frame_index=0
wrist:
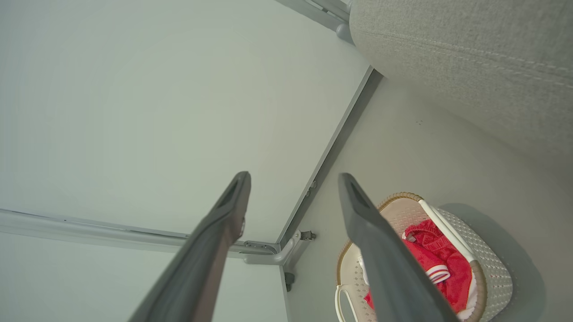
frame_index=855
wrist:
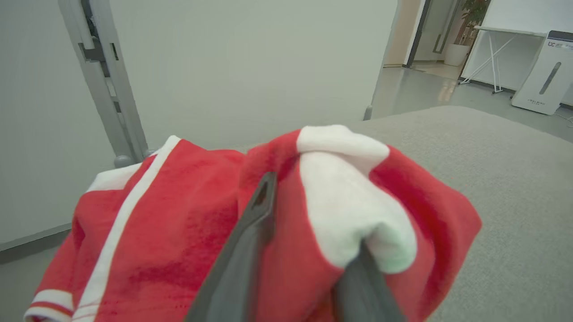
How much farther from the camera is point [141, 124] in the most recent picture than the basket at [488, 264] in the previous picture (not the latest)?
275 millimetres
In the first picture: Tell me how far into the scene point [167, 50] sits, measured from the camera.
614 millimetres
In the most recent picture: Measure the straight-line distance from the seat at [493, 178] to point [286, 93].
593 millimetres
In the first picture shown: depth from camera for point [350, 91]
764 millimetres
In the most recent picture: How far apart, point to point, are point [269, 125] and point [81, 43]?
521 millimetres
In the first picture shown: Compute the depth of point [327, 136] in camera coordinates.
842 millimetres
